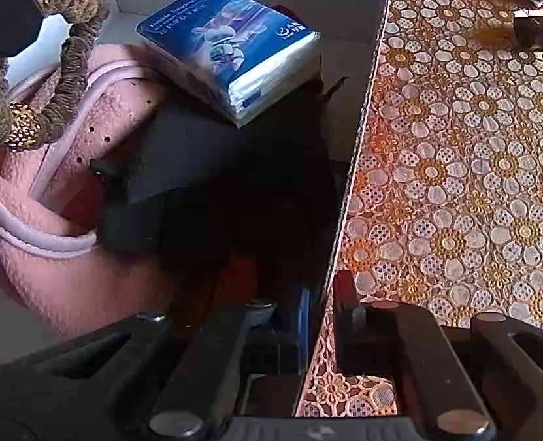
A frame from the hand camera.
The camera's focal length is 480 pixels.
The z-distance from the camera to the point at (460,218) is twenty-seven centimetres.
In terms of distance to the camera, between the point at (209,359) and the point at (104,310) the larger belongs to the point at (104,310).
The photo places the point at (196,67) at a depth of nineteen centimetres.
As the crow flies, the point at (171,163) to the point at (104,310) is six centimetres.
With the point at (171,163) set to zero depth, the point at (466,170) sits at nine centimetres.
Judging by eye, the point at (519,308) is twenty-four centimetres from the camera.
